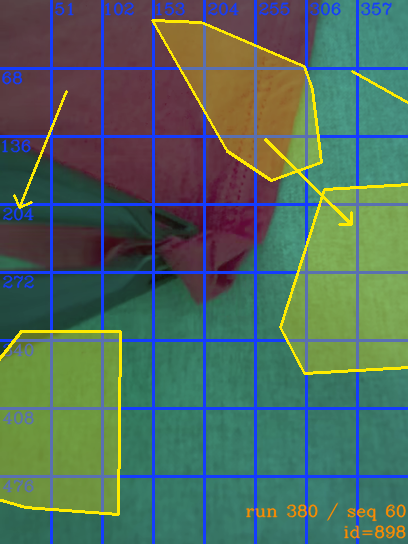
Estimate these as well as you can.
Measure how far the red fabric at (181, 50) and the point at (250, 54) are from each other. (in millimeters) My estimate is 28 millimeters.
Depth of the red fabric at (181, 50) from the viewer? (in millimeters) Looks like 103 millimeters.
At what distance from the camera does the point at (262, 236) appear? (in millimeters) Around 93 millimeters.
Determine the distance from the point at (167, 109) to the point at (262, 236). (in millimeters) Roughly 62 millimeters.
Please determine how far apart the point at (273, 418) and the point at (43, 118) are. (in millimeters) Around 142 millimeters, point to point.
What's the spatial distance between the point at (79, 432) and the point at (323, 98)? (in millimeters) It's about 146 millimeters.
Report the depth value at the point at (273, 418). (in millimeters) It's 91 millimeters away.
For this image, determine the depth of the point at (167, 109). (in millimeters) Estimated at 102 millimeters.
